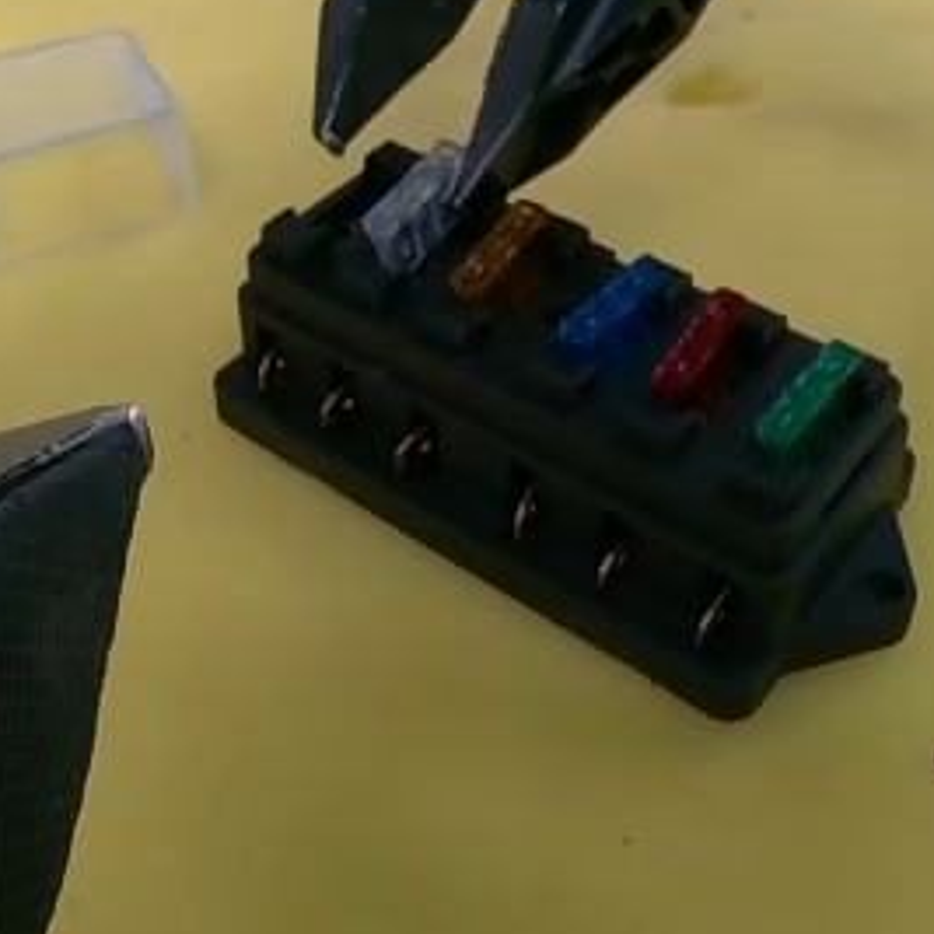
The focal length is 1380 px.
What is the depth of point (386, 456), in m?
0.193
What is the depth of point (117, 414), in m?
0.101
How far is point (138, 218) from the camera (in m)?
0.250
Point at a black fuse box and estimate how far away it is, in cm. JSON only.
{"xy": [718, 554], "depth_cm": 16.2}
